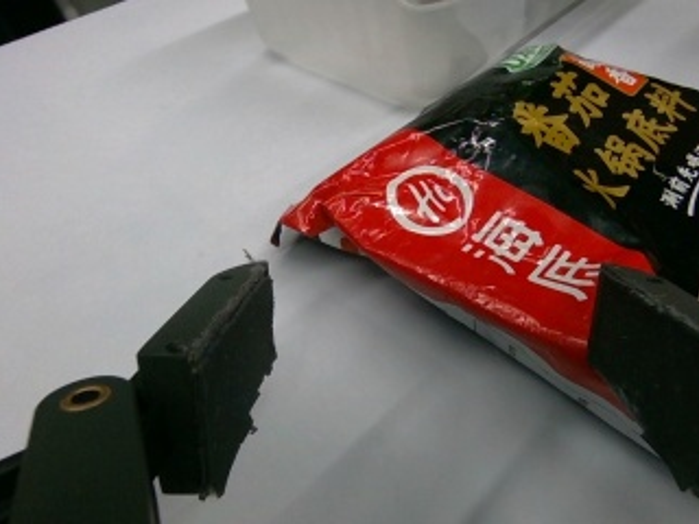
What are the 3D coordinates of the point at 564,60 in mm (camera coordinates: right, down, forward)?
(84, -79, 179)

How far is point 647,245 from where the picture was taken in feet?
0.42

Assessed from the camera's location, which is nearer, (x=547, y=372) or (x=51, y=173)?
(x=547, y=372)

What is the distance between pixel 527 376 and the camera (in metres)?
0.14

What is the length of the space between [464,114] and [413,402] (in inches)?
3.84

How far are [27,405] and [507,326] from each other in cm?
14.5

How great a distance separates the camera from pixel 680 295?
2.97 inches

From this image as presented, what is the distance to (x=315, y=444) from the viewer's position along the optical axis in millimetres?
132

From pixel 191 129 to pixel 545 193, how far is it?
0.18m

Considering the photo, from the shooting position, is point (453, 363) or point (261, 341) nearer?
point (261, 341)

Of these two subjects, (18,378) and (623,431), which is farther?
(18,378)

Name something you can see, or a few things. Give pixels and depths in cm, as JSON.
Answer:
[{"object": "bin", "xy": [398, 38], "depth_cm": 19.4}]

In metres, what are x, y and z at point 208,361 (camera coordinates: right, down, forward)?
(-0.020, 0.014, 0.069)

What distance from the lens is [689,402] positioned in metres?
0.07

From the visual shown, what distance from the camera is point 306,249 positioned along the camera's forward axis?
0.18 meters

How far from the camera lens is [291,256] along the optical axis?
7.03 inches

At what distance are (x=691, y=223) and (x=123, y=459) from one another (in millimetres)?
155

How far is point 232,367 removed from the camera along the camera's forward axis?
7.8 cm
